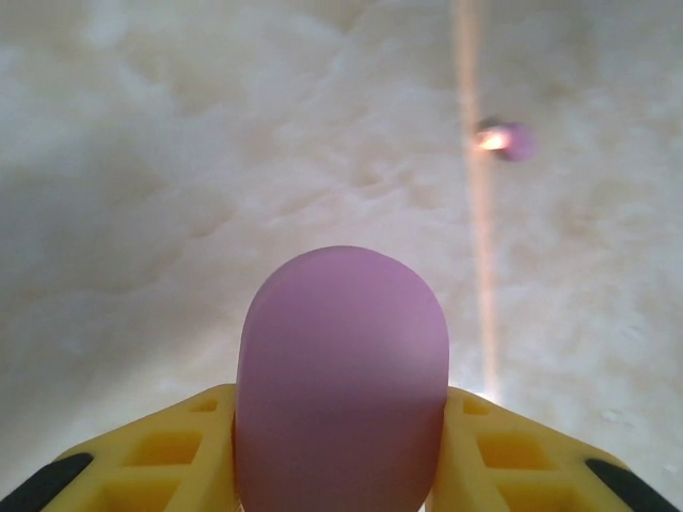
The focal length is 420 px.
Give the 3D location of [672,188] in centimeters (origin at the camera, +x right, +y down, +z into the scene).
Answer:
(23.4, -4.9, 28.7)

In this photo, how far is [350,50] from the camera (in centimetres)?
20.3

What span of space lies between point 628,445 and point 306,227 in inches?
8.46

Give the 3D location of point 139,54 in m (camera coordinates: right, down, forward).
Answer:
(-0.077, -0.081, 0.164)

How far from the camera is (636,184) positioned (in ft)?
0.894

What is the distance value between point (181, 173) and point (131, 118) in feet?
0.089

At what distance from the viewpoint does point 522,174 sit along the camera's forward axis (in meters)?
0.234

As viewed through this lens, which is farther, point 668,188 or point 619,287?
point 668,188

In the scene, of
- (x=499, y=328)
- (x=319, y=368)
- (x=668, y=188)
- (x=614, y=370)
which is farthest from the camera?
(x=668, y=188)

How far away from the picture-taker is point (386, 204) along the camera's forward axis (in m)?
0.196

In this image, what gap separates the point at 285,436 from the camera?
7.3 cm

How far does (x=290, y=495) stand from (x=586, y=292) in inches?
8.81

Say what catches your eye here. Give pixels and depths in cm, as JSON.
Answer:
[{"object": "charging case", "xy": [342, 363], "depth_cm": 7.4}]

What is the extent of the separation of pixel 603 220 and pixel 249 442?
0.260 m

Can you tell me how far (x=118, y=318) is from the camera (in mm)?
146

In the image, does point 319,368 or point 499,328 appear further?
point 499,328

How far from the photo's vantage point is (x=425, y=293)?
0.079 m

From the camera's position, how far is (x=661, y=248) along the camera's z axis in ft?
0.887
